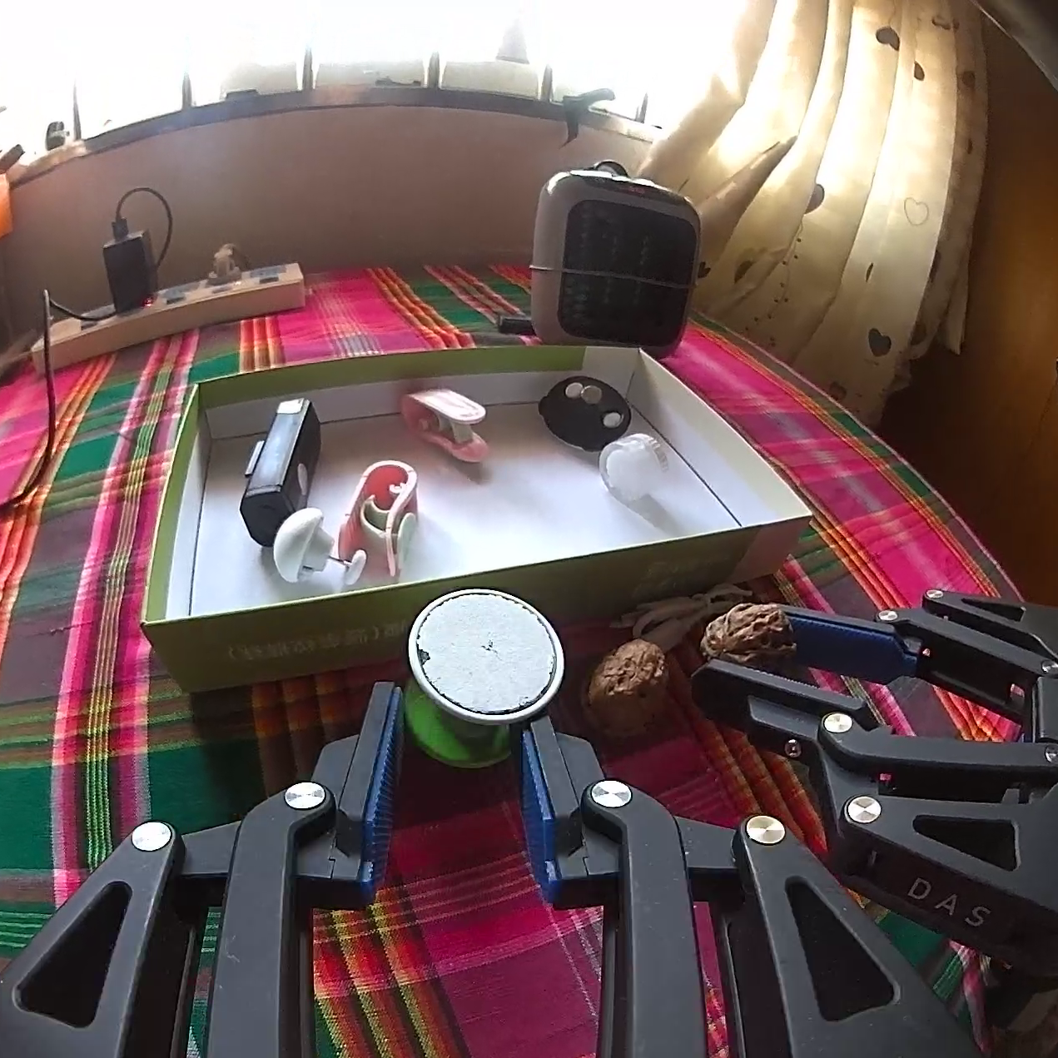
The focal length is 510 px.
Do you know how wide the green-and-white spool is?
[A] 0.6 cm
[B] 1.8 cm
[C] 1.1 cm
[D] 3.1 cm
[D] 3.1 cm

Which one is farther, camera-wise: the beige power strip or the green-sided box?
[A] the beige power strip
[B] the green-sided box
[A] the beige power strip

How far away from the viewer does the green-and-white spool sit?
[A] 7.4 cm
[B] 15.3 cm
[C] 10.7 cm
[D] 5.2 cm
[C] 10.7 cm

